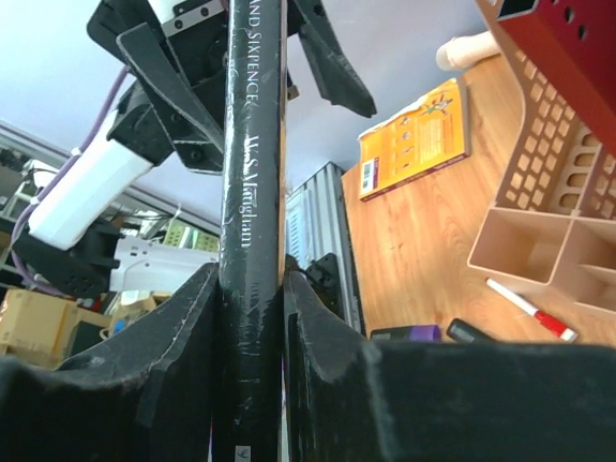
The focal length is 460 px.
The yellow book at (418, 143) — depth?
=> 69.5 centimeters
